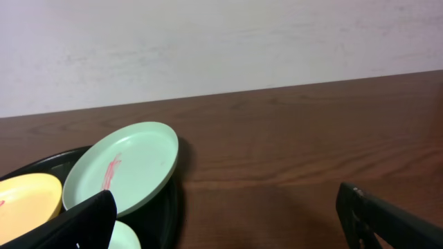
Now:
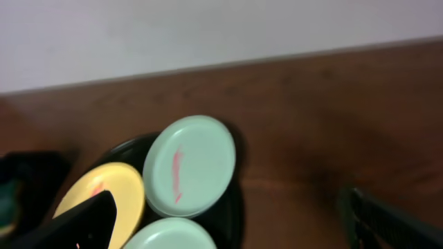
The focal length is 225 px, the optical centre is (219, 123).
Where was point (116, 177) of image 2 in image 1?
[31, 192]
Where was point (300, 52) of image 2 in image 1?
[250, 87]
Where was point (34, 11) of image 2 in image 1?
out of view
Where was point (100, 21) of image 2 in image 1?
[61, 46]
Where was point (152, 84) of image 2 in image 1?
[104, 114]
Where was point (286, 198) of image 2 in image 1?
[233, 196]
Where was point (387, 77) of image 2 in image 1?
[323, 101]
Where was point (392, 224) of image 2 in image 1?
on the gripper
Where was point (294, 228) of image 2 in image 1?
[242, 224]
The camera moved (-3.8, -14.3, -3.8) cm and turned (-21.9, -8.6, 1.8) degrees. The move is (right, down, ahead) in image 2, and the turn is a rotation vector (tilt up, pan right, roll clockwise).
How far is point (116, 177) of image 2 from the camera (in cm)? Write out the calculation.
Same point in image 1: (31, 192)
Lens distortion: small
With the camera's turn undone = (31, 192) rotated by (21.9, 8.6, -1.8) degrees = (89, 106)
Shift in y = 106 − 177 = -71 px
Pixels from centre = 106 − 123 = -17 px
Depth = (focal length × move down − pixels from centre × move ahead) ÷ shift = (225 × (-14.3) − (-17) × (-3.8)) ÷ (-71) = (-3217.5 − 64.6) ÷ (-71) = -3282.1 ÷ (-71) = 46.2 cm
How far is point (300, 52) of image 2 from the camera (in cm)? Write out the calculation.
Same point in image 1: (250, 87)
Lens distortion: small
With the camera's turn undone = (250, 87) rotated by (21.9, 8.6, -1.8) degrees = (291, -17)
Shift in y = -17 − 52 = -69 px
Pixels from centre = -17 − 123 = -140 px
Depth = (focal length × move down − pixels from centre × move ahead) ÷ shift = (225 × (-14.3) − (-140) × (-3.8)) ÷ (-69) = (-3217.5 − 532) ÷ (-69) = -3749.5 ÷ (-69) = 54.3 cm
